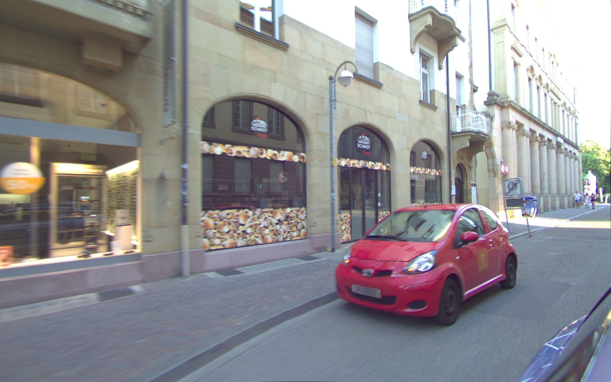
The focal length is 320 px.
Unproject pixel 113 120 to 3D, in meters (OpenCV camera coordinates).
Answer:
(-4.93, -1.69, 8.27)

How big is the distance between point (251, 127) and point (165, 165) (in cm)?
223

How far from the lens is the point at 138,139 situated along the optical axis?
574cm

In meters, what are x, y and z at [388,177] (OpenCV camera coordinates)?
(3.13, -0.34, 11.36)

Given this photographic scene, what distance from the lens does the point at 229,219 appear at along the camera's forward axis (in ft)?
22.6

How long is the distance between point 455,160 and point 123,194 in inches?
521

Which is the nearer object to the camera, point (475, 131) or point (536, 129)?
point (475, 131)

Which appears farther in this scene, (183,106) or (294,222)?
(294,222)

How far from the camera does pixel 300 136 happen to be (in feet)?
28.8

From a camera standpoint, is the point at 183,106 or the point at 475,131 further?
the point at 475,131

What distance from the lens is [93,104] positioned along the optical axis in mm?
6866

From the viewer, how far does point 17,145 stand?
9796 millimetres

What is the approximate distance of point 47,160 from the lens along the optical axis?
15.8 metres

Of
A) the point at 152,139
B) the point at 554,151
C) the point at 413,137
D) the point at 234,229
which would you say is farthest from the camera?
the point at 554,151

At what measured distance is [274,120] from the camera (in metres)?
9.73

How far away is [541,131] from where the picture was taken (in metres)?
25.6

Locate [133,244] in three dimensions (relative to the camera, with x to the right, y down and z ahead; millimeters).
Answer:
(-3287, 1080, 6179)

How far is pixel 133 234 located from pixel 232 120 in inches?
180

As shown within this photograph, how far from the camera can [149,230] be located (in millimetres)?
5616

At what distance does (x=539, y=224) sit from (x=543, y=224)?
0.63 meters

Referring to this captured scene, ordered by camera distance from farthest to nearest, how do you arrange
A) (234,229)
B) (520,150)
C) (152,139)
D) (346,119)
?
(520,150), (346,119), (234,229), (152,139)

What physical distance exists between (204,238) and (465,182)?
13.8 meters

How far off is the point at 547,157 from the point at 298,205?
93.5 ft
